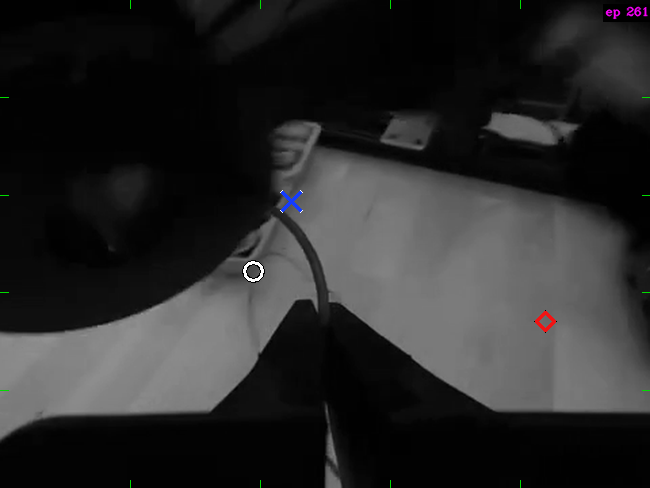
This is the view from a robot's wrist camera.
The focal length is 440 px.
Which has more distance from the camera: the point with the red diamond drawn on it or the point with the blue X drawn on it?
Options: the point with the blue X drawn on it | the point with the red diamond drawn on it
the point with the blue X drawn on it
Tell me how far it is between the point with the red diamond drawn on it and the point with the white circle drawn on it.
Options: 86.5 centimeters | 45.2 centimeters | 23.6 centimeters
23.6 centimeters
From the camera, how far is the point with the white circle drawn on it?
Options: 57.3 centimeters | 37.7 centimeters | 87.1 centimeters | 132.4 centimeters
37.7 centimeters
